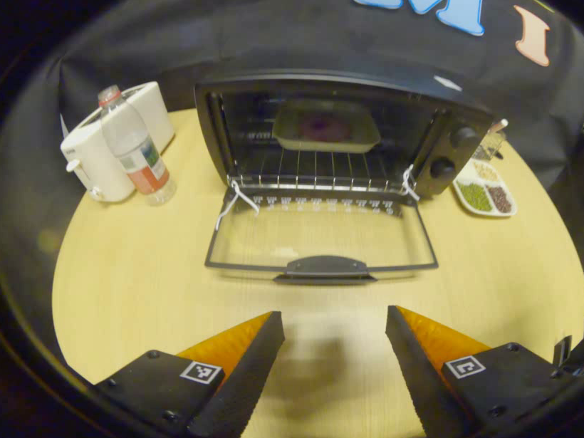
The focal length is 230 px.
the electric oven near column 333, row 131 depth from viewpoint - 0.314 metres.
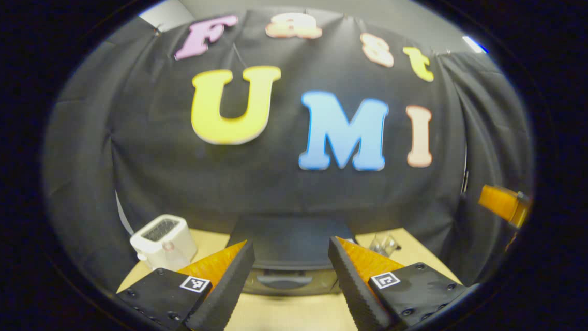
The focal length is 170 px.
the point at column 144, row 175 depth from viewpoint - 0.555 metres.
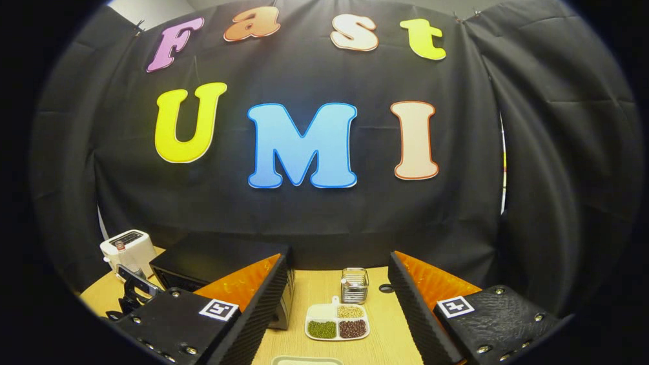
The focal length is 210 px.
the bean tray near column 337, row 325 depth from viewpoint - 0.399 metres.
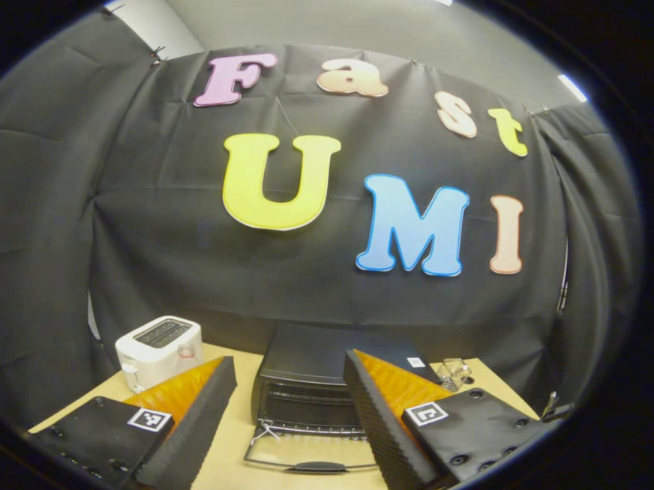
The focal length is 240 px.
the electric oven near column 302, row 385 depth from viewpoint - 0.330 metres.
